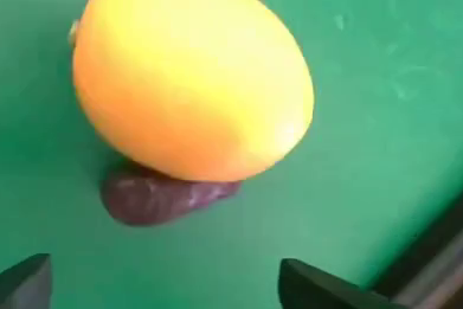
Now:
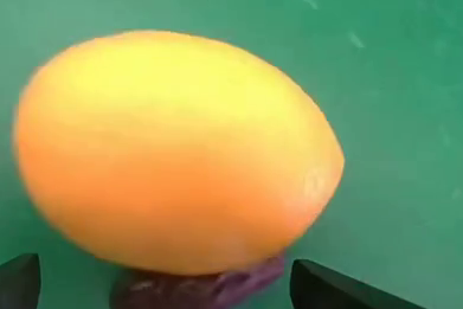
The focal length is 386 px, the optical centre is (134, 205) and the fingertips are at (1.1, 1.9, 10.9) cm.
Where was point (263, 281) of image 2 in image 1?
[221, 195]
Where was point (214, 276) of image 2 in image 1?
[189, 183]
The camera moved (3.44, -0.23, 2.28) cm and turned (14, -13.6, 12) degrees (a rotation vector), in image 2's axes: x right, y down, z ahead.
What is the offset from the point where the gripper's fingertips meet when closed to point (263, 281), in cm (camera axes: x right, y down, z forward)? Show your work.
Match in image 1: (221, 195)
Lens distortion: small
Without the rotation = (221, 195) rotated by (-14, 13.6, -12) degrees = (333, 263)
Shift in x = 333 − 263 = 70 px
Pixels from centre = 333 − 134 = 199 px
Depth = (focal length × move right − pixels from centre × move ahead) ÷ shift = (386 × 3.44 − 199 × 2.28) ÷ 70 = (1327.84 − 453.72) ÷ 70 = 874.12 ÷ 70 = 12.5 cm
Right of the camera = (x − centre x) × depth ÷ focal length = (263 − 134) × 12.5 ÷ 386 = 4.2 cm
Down from the camera = (y − centre y) × depth ÷ focal length = (281 − 205) × 12.5 ÷ 386 = 2.5 cm
Offset = (right, down, depth) − fingertips = (4.2, 2.5, 12.5) − (1.1, 1.9, 10.9) = (3.1, 0.6, 1.6) cm
Between the fingers? maybe
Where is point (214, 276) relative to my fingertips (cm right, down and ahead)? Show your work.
Match in image 1: (189, 183)
Lens distortion: small
Without the rotation = (189, 183) rotated by (-14, 13.6, -12) degrees = (293, 257)
Shift in x = 293 − 214 = 79 px
Pixels from centre = 293 − 134 = 159 px
Depth = (focal length × move right − pixels from centre × move ahead) ÷ shift = (386 × 3.44 − 159 × 2.28) ÷ 79 = (1327.84 − 362.52) ÷ 79 = 965.32 ÷ 79 = 12.2 cm
Right of the camera = (x − centre x) × depth ÷ focal length = (214 − 134) × 12.2 ÷ 386 = 2.5 cm
Down from the camera = (y − centre y) × depth ÷ focal length = (276 − 205) × 12.2 ÷ 386 = 2.2 cm
Offset = (right, down, depth) − fingertips = (2.5, 2.2, 12.2) − (1.1, 1.9, 10.9) = (1.4, 0.3, 1.3) cm
Between the fingers? maybe
